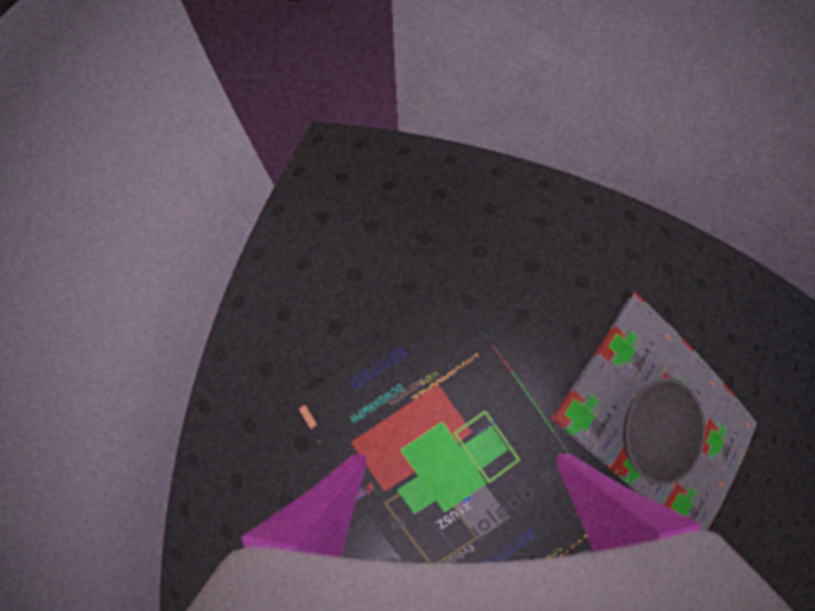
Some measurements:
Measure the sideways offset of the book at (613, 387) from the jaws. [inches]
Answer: 4.9in to the right
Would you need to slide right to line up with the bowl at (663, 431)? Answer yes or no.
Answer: yes
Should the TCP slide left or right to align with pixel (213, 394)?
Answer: left
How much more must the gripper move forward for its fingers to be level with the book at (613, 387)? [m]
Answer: 0.120m
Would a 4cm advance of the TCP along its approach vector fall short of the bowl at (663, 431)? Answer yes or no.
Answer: yes
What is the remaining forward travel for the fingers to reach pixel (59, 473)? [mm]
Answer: 34mm
